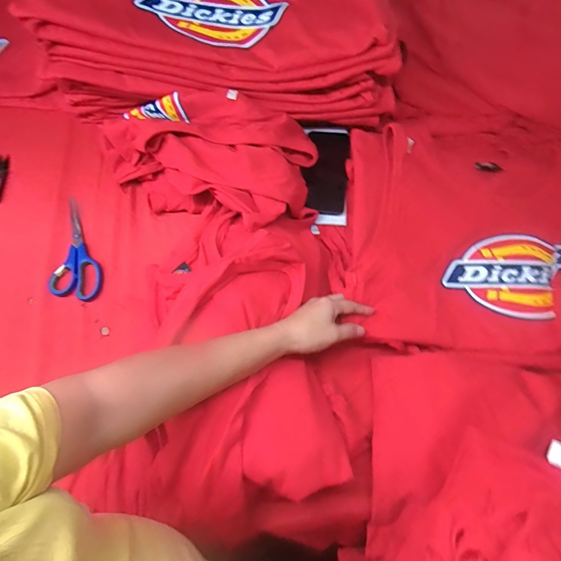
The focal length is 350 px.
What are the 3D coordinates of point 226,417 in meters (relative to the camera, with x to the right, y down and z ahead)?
(-0.060, 0.152, 0.384)

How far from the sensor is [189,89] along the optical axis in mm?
554

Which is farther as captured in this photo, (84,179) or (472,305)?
(84,179)

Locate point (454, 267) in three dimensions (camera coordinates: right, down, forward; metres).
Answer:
(0.272, -0.021, 0.541)

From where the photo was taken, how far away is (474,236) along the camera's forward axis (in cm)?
55.7

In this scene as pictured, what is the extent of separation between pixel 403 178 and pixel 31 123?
697 millimetres

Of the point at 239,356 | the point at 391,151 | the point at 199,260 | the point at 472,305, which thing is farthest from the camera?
the point at 391,151

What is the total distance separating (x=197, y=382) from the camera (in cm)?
34.4

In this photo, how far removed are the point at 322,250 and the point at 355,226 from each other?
6.6 cm

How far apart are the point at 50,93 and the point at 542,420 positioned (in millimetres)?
904

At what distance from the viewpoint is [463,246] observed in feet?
1.809

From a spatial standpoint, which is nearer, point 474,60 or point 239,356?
point 239,356

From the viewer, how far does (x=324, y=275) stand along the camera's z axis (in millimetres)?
515

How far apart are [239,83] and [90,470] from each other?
1.930 ft

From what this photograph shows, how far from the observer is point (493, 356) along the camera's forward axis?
1.607 ft

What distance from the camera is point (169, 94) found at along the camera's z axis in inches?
22.04

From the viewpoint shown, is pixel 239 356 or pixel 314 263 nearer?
pixel 239 356

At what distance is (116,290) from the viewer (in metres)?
0.523

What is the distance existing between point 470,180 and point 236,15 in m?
0.481

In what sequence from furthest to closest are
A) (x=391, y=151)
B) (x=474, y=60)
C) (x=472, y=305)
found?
(x=474, y=60) → (x=391, y=151) → (x=472, y=305)

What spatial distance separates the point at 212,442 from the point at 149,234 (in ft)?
1.114

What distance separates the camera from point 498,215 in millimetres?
571

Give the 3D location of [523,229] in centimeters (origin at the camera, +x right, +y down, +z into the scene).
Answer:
(39.4, -8.3, 56.2)
